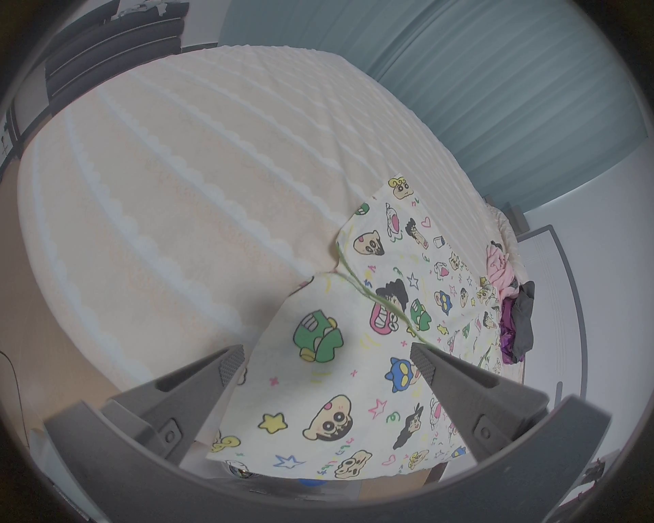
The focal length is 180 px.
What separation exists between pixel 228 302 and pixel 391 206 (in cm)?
25.7

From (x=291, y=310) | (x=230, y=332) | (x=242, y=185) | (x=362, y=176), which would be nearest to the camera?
(x=230, y=332)

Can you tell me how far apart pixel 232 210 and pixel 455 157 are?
163.1 centimetres

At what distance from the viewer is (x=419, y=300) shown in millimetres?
233

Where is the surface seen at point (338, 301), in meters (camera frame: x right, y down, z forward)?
(0.012, 0.038, 0.165)

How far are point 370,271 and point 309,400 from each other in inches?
5.76

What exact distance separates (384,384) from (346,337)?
73mm

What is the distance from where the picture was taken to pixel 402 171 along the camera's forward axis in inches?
13.94

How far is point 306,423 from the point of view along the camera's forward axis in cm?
11.6

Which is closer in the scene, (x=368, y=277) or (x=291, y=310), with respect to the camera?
(x=291, y=310)

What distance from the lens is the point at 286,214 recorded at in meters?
0.178

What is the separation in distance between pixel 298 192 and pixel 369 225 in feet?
0.323

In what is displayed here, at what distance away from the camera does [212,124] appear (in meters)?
0.166

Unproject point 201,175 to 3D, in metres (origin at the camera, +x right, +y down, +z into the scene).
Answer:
(-0.124, -0.086, 0.143)

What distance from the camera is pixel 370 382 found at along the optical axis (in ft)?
0.506

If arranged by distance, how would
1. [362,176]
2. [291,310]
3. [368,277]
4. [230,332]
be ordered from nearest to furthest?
[230,332] < [291,310] < [368,277] < [362,176]

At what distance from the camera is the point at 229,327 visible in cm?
12.0

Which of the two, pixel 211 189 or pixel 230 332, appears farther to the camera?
pixel 211 189

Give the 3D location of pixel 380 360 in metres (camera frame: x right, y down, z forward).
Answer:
(0.059, 0.105, 0.168)

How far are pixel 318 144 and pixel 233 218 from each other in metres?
0.184

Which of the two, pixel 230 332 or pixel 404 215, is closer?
pixel 230 332

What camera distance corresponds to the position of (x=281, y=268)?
0.157 meters

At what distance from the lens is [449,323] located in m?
0.255
